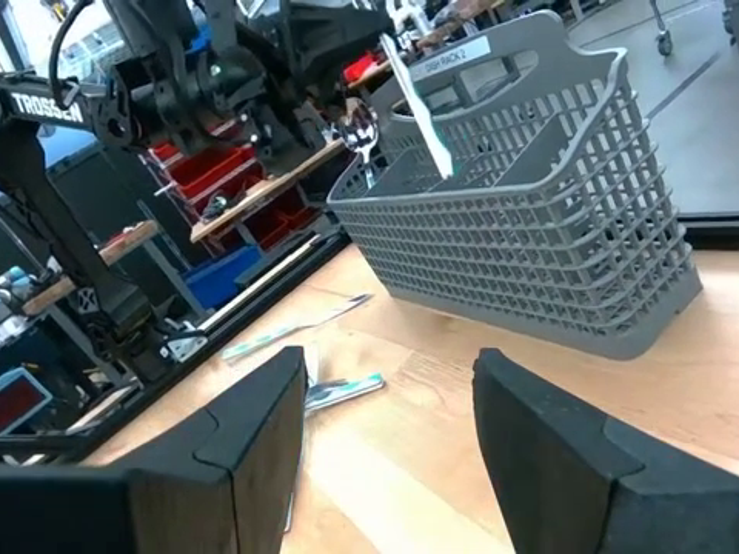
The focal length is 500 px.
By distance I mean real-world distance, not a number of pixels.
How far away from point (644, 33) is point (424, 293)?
16.051 feet

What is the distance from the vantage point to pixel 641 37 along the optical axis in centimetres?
428.9

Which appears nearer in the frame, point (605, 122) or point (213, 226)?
point (605, 122)

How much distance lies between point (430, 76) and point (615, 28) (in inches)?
206.60

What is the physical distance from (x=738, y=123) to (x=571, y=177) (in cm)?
258.1

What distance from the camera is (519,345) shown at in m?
0.38

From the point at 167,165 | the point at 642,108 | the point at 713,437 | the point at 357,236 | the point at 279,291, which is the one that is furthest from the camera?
the point at 167,165

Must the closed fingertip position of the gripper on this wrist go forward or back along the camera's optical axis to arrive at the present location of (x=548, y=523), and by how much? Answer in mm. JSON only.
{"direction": "back", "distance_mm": 34}

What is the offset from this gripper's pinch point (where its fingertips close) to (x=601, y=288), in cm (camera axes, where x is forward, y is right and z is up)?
(19.0, 13.1, 1.2)

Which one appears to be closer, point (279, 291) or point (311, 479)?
point (311, 479)

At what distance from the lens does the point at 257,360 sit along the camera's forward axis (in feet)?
2.05

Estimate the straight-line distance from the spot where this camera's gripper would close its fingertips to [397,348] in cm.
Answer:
36.6

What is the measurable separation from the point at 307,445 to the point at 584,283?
0.831ft

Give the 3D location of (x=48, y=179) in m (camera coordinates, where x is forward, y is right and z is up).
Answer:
(0.589, -0.395, 0.120)

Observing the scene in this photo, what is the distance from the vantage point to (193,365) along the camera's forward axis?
72.1cm

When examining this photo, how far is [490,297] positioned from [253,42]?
25.8cm

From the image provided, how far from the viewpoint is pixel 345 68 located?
1.281 feet

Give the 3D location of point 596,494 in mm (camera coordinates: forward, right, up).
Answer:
(64, 29, -28)

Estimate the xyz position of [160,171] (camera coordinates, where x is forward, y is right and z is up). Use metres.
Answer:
(3.432, -1.471, 0.742)

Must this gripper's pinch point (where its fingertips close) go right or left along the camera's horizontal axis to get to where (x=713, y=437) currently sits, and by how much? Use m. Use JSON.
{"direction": "right", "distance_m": 0.160}

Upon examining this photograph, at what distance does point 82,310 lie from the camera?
2.095 feet

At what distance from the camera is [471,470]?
0.30m

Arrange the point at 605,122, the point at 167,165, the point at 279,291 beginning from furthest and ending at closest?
the point at 167,165 > the point at 279,291 > the point at 605,122

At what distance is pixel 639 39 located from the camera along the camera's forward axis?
4276 millimetres

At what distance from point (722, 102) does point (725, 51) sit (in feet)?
2.78

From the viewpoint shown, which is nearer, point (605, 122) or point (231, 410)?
point (231, 410)

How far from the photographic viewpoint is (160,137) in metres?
0.45
